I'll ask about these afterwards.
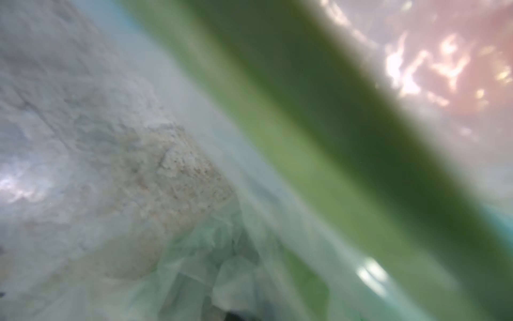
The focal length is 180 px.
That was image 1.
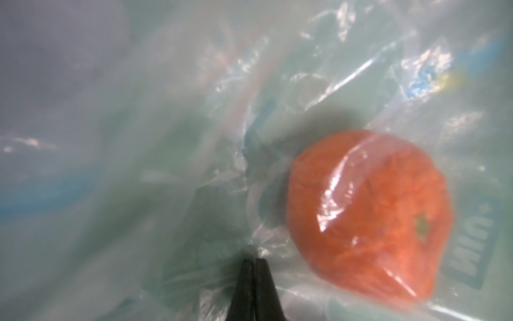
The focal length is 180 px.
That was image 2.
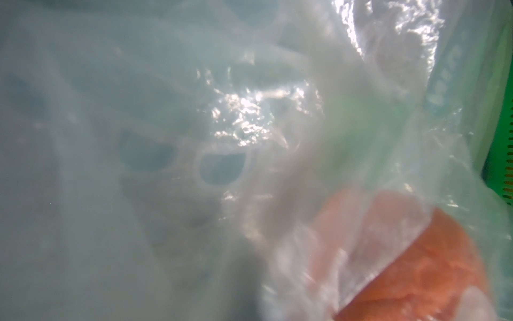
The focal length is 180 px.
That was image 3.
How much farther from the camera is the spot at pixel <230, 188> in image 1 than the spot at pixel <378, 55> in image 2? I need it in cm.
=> 2.6 cm
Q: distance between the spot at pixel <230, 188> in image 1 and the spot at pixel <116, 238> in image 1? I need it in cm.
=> Roughly 5.2 cm
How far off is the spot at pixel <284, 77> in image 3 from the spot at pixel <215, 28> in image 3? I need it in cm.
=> Roughly 2.9 cm
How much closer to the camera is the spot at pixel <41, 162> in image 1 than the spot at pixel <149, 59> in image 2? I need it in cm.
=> 2.0 cm
